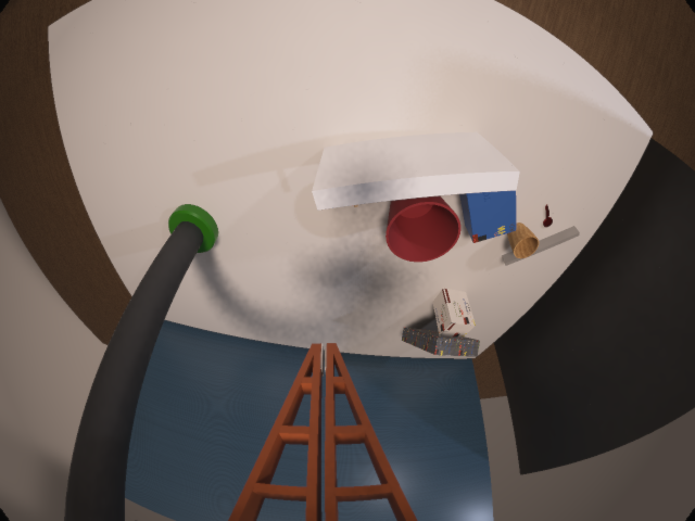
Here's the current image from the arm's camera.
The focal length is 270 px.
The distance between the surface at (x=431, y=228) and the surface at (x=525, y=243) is 7.2 inches.
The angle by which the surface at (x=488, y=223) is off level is 0°.
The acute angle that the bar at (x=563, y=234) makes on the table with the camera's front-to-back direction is 58°.
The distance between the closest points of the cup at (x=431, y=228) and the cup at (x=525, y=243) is 5.1 inches.
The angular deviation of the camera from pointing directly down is 45°.
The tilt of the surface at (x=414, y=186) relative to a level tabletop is 0°.
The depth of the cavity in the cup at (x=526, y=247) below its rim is 1.3 inches.
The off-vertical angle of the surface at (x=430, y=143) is 0°.
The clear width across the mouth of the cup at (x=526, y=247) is 1.7 inches.
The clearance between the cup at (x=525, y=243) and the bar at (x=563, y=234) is 1.0 inches.
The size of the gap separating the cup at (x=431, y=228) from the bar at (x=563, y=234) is 6.8 inches.
